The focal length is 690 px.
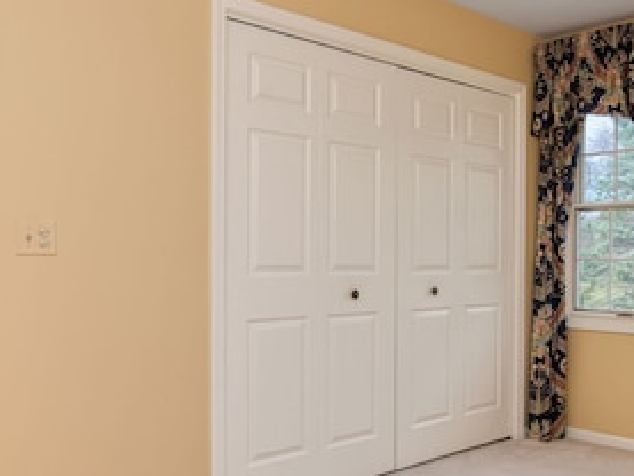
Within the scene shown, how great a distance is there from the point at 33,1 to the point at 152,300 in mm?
1125

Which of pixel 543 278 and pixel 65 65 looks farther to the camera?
pixel 543 278

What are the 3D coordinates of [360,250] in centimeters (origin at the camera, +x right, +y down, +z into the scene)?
(24, 7, 351)

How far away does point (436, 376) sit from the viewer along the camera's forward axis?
12.6 ft

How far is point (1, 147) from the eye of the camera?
2638 mm

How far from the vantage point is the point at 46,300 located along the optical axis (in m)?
2.70

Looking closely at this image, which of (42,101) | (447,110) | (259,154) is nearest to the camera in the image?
(42,101)

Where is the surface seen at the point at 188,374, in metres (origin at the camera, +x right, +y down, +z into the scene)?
(-0.49, 0.56, 2.98)

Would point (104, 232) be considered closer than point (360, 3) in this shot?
Yes

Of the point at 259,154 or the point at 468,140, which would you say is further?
the point at 468,140

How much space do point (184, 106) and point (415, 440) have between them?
2071 millimetres

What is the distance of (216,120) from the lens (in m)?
3.06

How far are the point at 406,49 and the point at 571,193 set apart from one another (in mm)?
1401

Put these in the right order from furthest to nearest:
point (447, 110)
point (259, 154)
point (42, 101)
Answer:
1. point (447, 110)
2. point (259, 154)
3. point (42, 101)

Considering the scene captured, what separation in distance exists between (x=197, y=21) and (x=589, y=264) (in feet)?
8.73

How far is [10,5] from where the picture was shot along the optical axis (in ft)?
8.76

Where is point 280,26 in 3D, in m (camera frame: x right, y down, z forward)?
(-0.13, -0.94, 3.24)

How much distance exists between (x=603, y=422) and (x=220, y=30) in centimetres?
303

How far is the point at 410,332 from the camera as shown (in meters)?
3.71

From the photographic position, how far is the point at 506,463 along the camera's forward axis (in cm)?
366

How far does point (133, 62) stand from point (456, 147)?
1.78 metres

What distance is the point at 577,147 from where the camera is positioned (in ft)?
13.3

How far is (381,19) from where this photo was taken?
11.7ft
